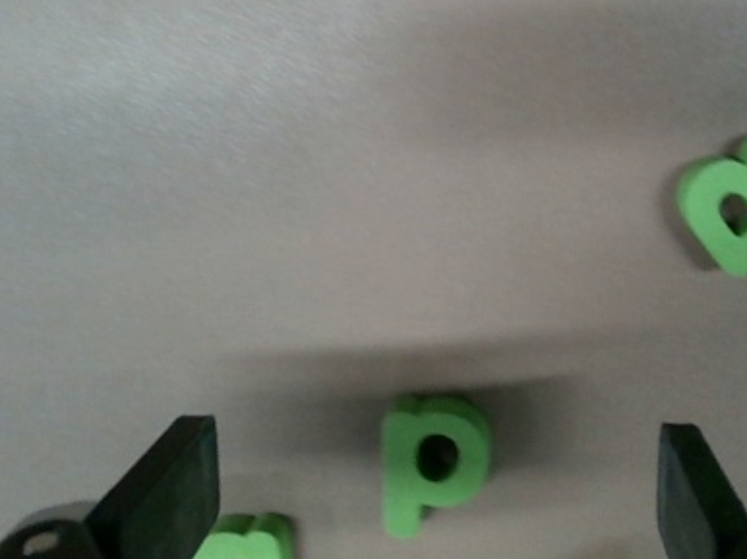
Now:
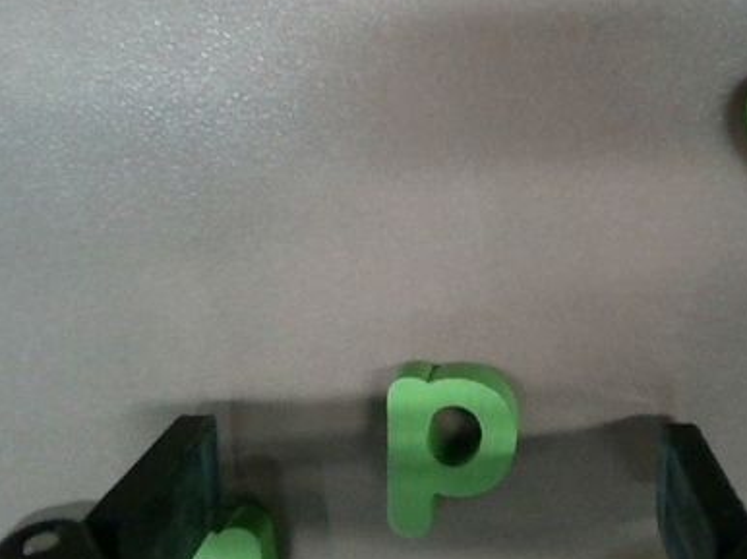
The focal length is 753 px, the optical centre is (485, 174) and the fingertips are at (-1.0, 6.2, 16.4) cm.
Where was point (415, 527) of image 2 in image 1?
[406, 530]
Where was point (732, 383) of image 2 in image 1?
[666, 413]
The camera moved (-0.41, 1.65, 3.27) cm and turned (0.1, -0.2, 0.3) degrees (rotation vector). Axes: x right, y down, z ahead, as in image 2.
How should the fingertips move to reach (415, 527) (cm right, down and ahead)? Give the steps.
Match in image 1: (406, 530)
Lens distortion: small
With the camera's turn undone = (406, 530) rotated by (-0.1, 0.2, -0.3) degrees = (410, 532)
Parallax in x = 410 - 415 = -5 px, too small to triangulate
Estimated depth ≈ 14.5 cm
Right of the camera = (x - centre x) × depth / focal length = (415 - 485) × 14.5 / 753 = -1.3 cm
Down from the camera = (y - centre y) × depth / focal length = (527 - 174) × 14.5 / 753 = 6.8 cm
From the fingertips = (right, down, depth) - fingertips = (-1.3, 6.8, 14.5) - (-1.0, 6.2, 16.4) = (-0.3, 0.6, -1.9) cm
Between the fingers? yes
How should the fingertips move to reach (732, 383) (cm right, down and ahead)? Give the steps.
Match in image 1: (666, 413)
Lens distortion: small
With the camera's turn undone = (666, 413) rotated by (-0.1, 0.2, -0.3) degrees = (670, 414)
Parallax in x = 670 - 732 = -62 px
Pixels from centre = 670 - 485 = 185 px
Depth = (focal length × move right - pixels from centre × move ahead) / parallax = (753 × (-0.41) - 185 × 3.27) / (-62) = (-308.73 - 604.95) / (-62) = -913.68 / (-62) = 14.7 cm
Right of the camera = (x - centre x) × depth / focal length = (732 - 485) × 14.7 / 753 = 4.8 cm
Down from the camera = (y - centre y) × depth / focal length = (383 - 174) × 14.7 / 753 = 4.1 cm
From the fingertips = (right, down, depth) - fingertips = (4.8, 4.1, 14.7) - (-1.0, 6.2, 16.4) = (5.8, -2.1, -1.7) cm
Between the fingers? no
